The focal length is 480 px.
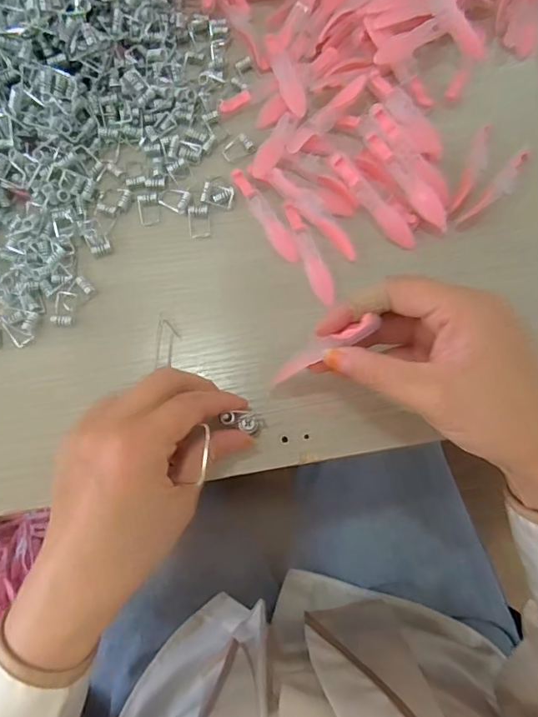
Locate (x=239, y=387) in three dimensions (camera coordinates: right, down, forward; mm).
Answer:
(-18, 18, 297)

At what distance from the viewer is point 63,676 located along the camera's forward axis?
22.2 cm

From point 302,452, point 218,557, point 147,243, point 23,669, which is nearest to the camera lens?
point 23,669

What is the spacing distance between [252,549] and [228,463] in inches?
10.55

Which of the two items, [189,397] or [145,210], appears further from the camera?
[145,210]

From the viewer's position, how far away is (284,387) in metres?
0.299

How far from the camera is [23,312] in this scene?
11.87 inches

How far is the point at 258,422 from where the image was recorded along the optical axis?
0.962ft

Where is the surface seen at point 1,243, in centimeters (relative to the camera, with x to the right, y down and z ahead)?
(-18.0, -7.8, 31.6)

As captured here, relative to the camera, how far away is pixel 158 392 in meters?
0.243

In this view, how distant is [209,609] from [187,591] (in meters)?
0.035

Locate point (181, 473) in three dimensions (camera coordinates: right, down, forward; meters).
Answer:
(-0.045, 0.059, 0.246)

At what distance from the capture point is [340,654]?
305mm

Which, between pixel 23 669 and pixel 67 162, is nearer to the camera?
pixel 23 669

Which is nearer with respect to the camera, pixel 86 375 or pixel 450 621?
pixel 86 375

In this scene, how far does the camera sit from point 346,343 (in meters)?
0.251

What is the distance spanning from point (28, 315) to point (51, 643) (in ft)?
0.614

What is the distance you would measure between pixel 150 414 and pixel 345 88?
27.1cm

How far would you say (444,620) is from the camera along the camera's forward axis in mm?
422

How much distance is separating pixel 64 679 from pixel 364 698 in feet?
0.498

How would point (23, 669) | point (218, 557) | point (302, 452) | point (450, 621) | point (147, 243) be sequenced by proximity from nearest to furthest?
point (23, 669) → point (302, 452) → point (147, 243) → point (450, 621) → point (218, 557)

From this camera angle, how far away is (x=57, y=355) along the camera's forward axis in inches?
11.84

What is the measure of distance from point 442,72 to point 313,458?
0.296 meters
